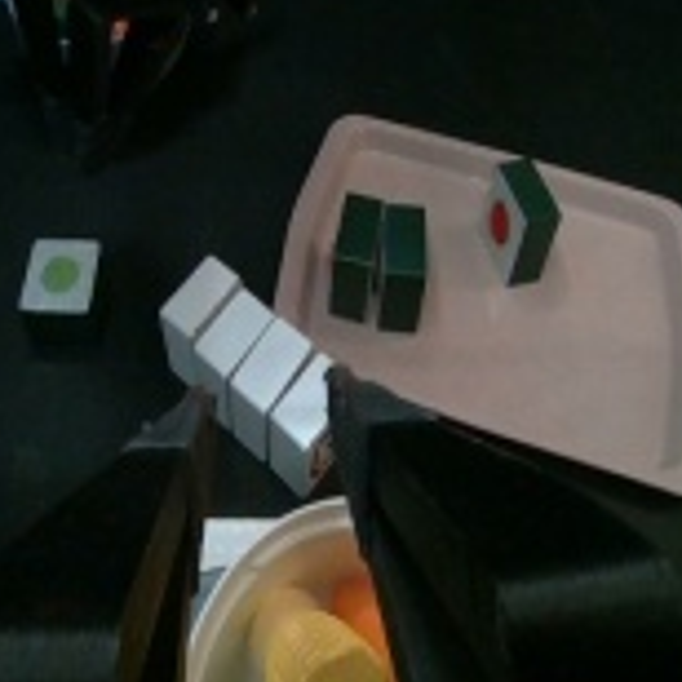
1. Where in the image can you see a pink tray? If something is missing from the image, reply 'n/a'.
(577, 352)
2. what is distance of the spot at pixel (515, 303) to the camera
427 millimeters
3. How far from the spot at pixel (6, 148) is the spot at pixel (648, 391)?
421 millimeters
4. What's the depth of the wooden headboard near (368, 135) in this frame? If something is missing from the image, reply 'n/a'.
n/a
